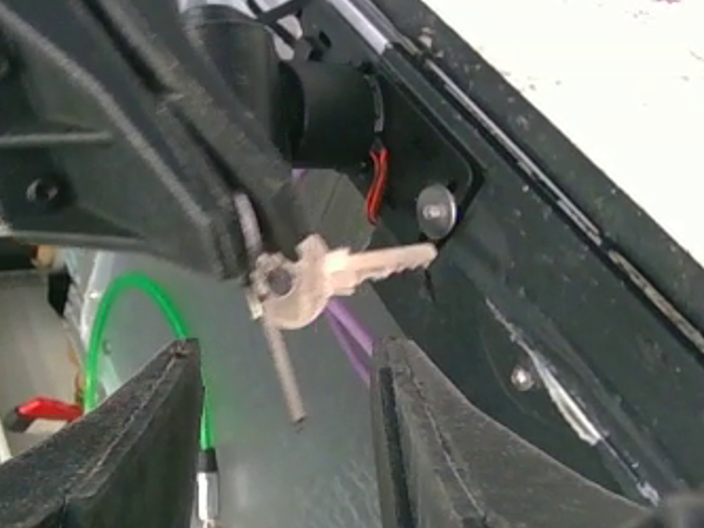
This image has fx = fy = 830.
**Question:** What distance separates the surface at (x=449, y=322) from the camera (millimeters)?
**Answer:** Its depth is about 461 mm.

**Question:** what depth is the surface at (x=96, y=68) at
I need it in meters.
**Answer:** Close to 0.145 m.

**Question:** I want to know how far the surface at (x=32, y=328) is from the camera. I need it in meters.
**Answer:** About 2.925 m from the camera.

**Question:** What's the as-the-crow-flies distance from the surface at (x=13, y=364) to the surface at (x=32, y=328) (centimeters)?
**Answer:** That's roughly 22.1 cm.

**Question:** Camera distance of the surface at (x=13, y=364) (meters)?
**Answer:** The depth is 2.732 m.

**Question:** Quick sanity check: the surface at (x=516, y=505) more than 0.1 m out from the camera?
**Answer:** no

